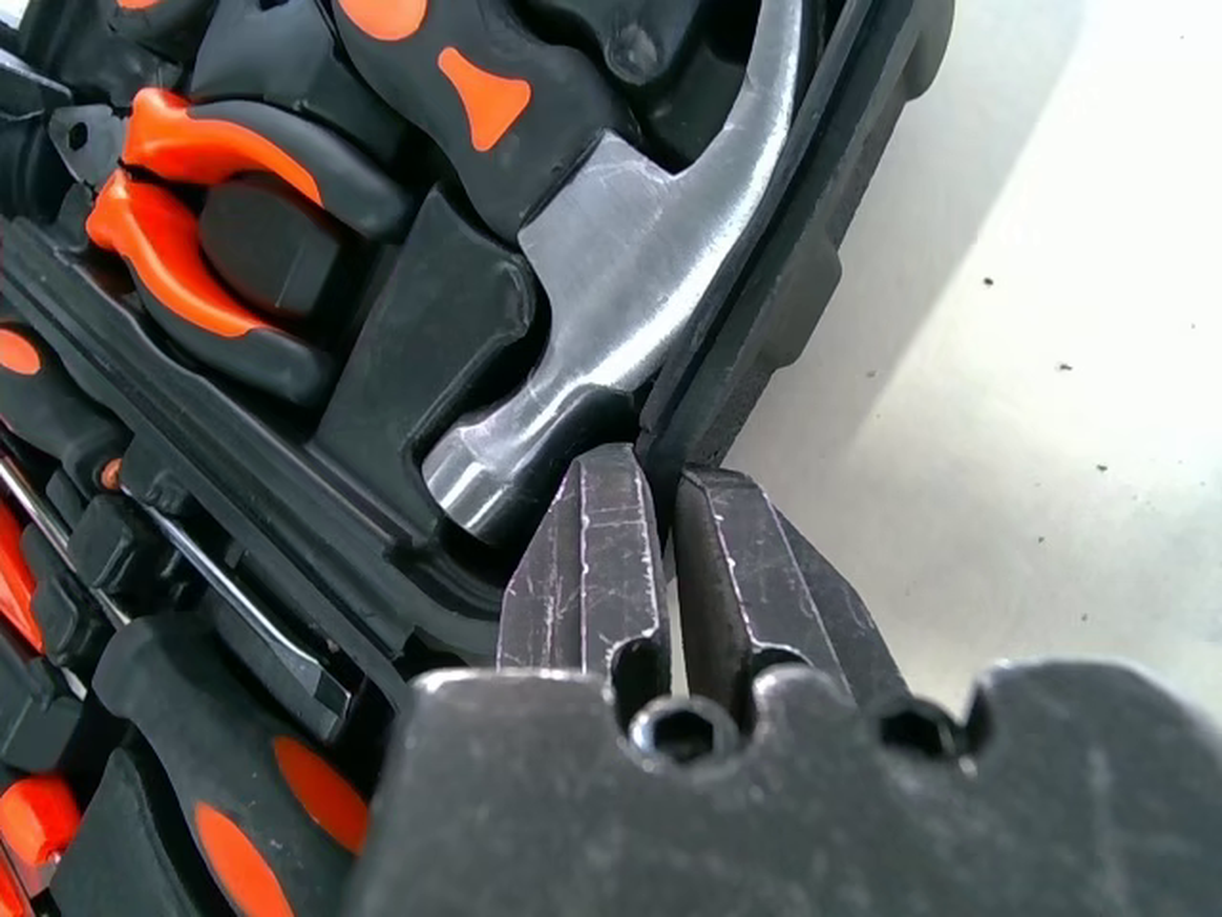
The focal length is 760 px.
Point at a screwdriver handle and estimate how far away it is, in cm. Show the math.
Position in the image: (277, 820)
Opposite edges: (180, 803), (291, 731)
Span in the image = √((291 − 180)² + (803 − 731)²) = 132 px
Actual span ≈ 2.4 cm
Distance = focal length × actual span / span in the image = 760 × 2.4 / 132 = 13.8 cm
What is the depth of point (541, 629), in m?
0.065
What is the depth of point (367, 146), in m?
0.152
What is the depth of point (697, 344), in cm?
10.0
